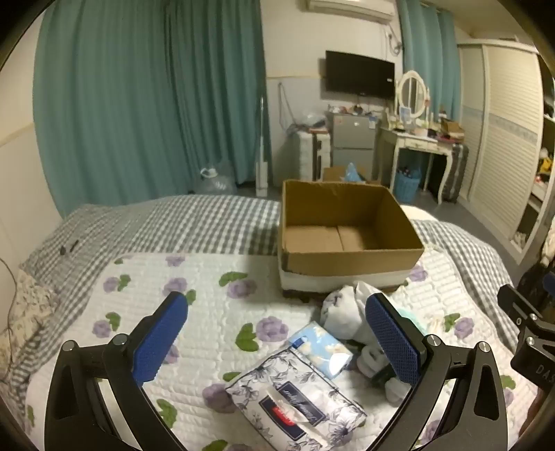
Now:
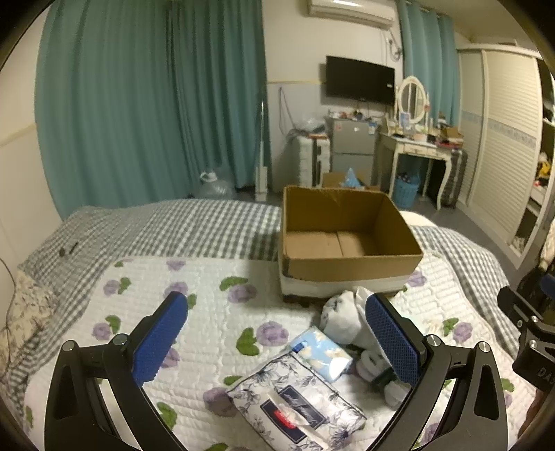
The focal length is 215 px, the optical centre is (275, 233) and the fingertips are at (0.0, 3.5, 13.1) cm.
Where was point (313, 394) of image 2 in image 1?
[312, 391]
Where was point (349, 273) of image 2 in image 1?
[349, 268]
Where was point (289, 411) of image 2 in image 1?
[288, 408]
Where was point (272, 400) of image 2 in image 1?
[271, 396]
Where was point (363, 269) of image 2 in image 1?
[363, 263]
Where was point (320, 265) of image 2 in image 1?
[320, 260]
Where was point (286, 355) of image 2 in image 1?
[285, 350]
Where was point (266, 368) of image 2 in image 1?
[265, 364]
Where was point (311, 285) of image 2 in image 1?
[311, 280]
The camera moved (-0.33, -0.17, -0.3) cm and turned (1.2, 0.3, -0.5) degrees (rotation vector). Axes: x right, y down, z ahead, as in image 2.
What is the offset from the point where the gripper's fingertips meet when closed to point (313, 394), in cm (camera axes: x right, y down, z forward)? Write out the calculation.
Same point in image 1: (312, 391)
Lens distortion: too large to triangulate
Depth by eye ≈ 14.9 cm
Right of the camera ≈ 3.4 cm
Down from the camera ≈ 14.4 cm
From the fingertips = (right, down, depth) − fingertips = (3.4, 14.4, 14.9) − (0.0, 3.5, 13.1) = (3.4, 10.9, 1.8) cm
Would closing now pinch that exact spot? no
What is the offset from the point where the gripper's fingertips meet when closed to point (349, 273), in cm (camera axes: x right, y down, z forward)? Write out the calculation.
Same point in image 1: (349, 268)
Lens distortion: small
Corrected for the turn = (349, 268) rotated by (-1.2, -0.3, 0.5) degrees = (348, 273)
Parallax in x = 348 − 349 = -1 px, too small to triangulate
Depth by eye ≈ 28.0 cm
Right of the camera ≈ 10.2 cm
Down from the camera ≈ 5.6 cm
From the fingertips = (right, down, depth) − fingertips = (10.2, 5.6, 28.0) − (0.0, 3.5, 13.1) = (10.2, 2.1, 14.9) cm
Would closing now pinch that exact spot? no
